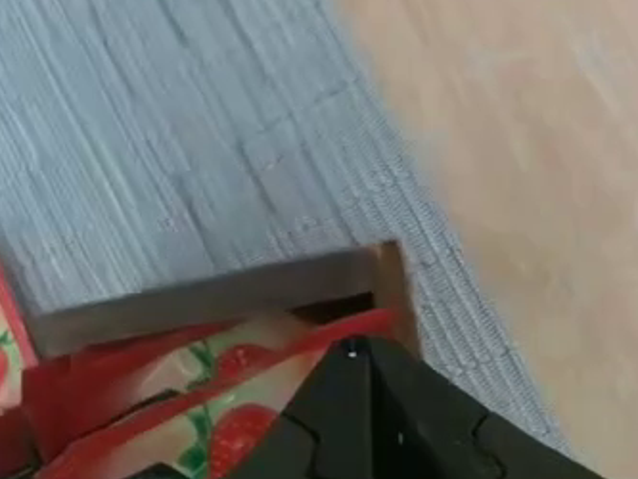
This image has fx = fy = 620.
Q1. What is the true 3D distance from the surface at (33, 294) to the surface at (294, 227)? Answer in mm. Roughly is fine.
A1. about 83 mm

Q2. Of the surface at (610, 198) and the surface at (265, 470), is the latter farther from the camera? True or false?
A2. false

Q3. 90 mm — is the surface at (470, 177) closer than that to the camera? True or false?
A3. false

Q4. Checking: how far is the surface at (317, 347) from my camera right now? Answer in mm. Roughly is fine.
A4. about 108 mm

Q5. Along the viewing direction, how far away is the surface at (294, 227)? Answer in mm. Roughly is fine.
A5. about 177 mm

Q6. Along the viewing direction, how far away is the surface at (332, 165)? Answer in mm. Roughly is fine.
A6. about 176 mm

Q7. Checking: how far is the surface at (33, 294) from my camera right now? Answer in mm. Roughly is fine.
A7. about 185 mm

